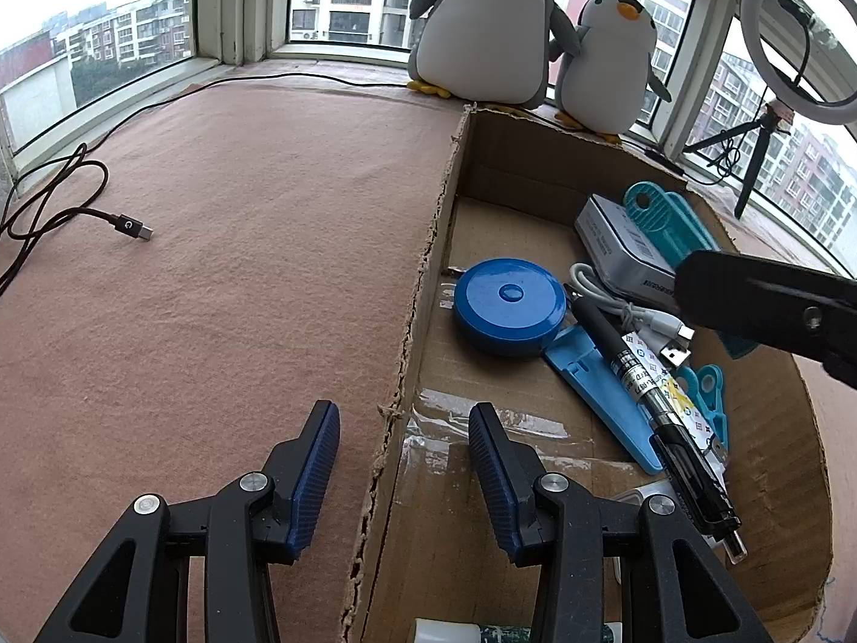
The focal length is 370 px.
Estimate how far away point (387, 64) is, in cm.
48.8
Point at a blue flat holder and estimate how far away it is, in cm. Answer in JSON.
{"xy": [597, 395], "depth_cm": 13.7}
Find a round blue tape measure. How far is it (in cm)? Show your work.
Location: (509, 313)
Endpoints: (453, 300), (565, 314)
Size in the image = √((565 − 453)² + (314 − 300)²) = 113 px
Physical size ≈ 4.8 cm
Depth = focal length × physical size ÷ size in the image = 370 × 4.8 ÷ 113 = 15.7 cm
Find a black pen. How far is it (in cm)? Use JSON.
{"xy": [655, 405], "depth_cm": 11.2}
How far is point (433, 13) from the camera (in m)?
0.352
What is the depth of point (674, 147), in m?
0.436
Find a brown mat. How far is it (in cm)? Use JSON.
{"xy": [220, 262], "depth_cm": 17.5}
